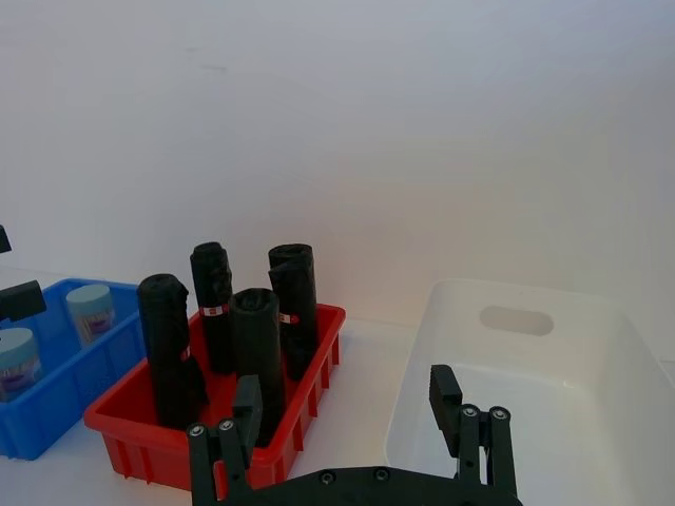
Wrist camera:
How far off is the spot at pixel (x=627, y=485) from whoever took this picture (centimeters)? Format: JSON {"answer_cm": 34.2}
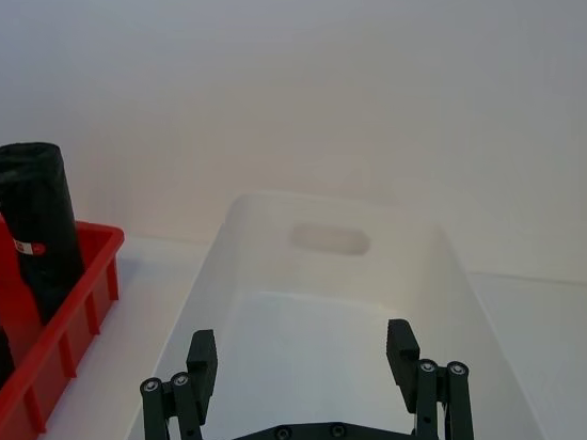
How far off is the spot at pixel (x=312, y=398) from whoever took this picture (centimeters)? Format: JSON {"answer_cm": 33.7}
